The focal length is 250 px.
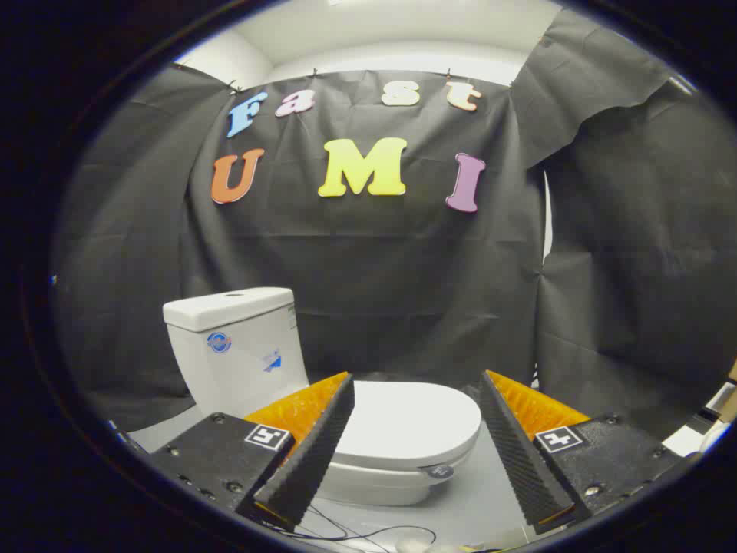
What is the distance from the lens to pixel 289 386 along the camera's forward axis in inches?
22.32

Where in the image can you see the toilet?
(377, 481)

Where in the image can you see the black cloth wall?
(401,292)

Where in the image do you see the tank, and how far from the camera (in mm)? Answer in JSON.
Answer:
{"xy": [236, 346], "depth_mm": 449}

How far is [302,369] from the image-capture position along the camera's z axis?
2.170 ft

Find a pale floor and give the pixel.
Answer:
(462, 500)

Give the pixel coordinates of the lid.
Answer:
[404, 422]

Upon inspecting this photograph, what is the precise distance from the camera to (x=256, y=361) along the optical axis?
19.52 inches

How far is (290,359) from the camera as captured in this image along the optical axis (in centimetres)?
62.1

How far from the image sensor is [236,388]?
406mm

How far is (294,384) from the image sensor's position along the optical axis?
23.36 inches

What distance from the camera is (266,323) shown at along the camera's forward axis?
0.562m
